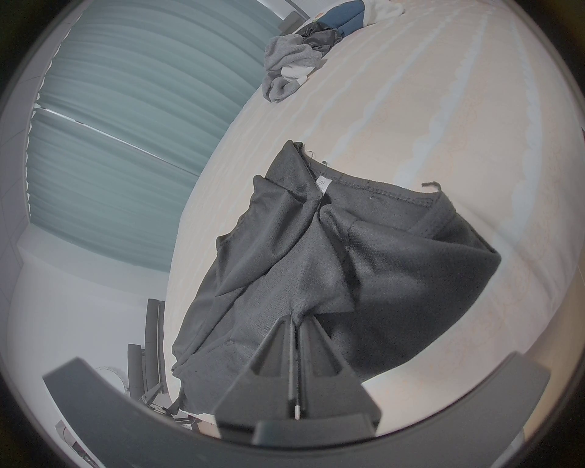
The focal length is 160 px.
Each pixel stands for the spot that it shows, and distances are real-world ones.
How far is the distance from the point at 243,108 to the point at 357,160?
1076mm

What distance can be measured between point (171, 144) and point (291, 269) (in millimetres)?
1696

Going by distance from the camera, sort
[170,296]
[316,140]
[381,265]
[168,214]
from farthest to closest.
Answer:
[168,214], [170,296], [316,140], [381,265]

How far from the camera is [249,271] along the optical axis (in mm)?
154

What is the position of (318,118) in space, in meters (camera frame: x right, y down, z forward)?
(0.036, -0.159, 0.186)

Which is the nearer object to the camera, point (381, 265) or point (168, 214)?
point (381, 265)

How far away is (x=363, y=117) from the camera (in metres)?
0.132

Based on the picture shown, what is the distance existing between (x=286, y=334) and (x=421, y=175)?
124 millimetres

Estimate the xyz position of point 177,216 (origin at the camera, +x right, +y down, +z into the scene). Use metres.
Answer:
(-1.325, -0.218, 1.580)

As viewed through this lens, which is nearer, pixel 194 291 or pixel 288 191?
pixel 288 191

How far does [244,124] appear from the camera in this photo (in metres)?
0.536

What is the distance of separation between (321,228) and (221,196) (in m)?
0.349

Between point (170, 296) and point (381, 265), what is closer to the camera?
point (381, 265)

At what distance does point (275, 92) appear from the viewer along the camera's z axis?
314mm

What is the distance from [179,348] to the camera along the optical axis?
0.294m

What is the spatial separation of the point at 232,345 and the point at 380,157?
9.11 inches

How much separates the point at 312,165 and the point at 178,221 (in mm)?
2014

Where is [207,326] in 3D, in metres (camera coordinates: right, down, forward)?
(-0.132, 0.143, 0.208)

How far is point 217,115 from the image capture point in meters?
1.114

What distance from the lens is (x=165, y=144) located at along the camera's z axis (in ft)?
3.500

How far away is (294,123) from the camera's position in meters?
0.228

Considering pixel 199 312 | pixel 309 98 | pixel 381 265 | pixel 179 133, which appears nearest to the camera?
pixel 381 265

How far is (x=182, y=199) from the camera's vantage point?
148.3 cm
